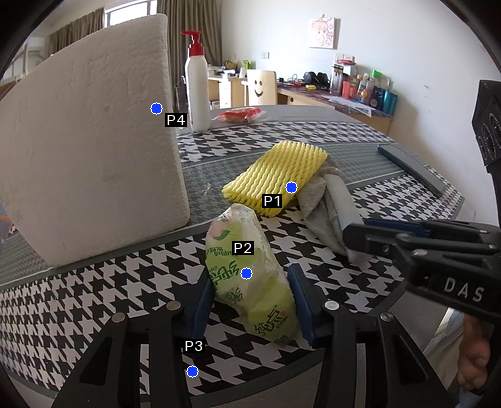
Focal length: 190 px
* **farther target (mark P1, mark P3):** mark P1
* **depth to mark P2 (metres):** 0.09
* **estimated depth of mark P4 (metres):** 0.09
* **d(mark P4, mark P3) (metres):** 0.15
